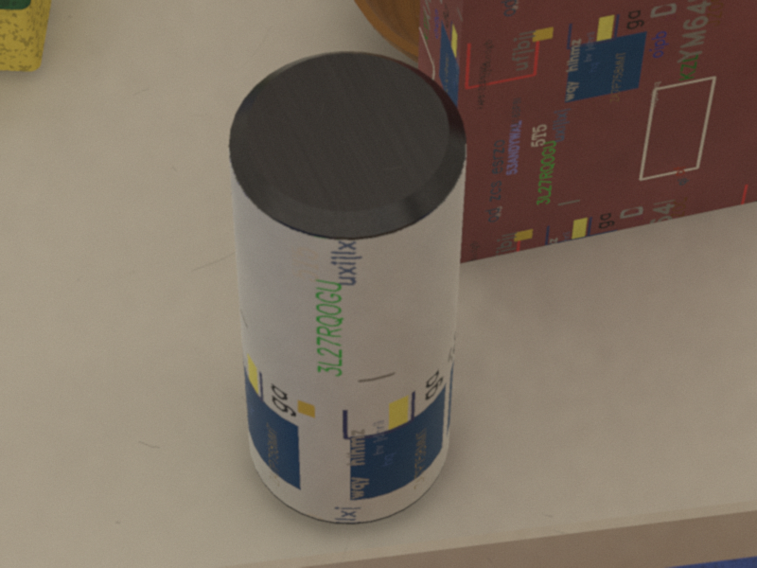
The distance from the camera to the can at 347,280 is 53 cm.
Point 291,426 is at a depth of 59 cm.
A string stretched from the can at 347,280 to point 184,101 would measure 19 cm.
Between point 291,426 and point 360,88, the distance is 10 cm.
